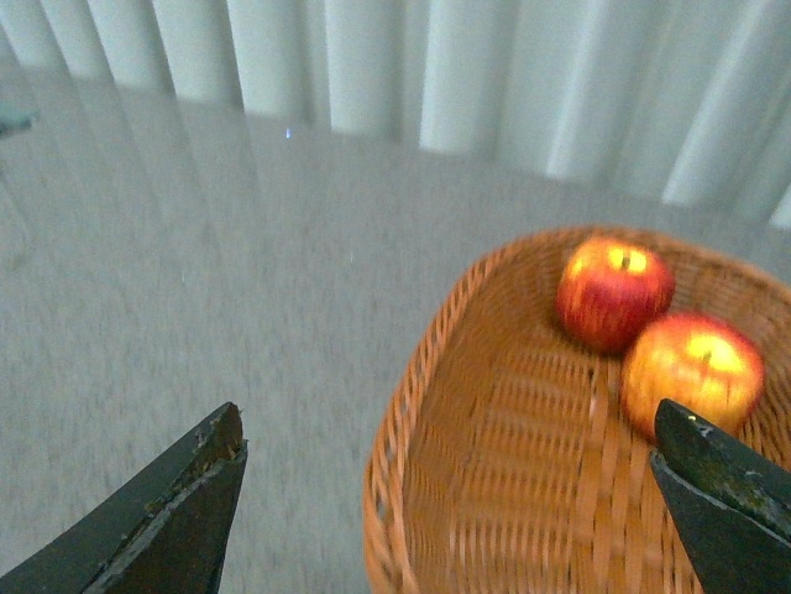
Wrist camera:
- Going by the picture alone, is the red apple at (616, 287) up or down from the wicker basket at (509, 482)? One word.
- Up.
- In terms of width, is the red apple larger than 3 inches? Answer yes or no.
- No.
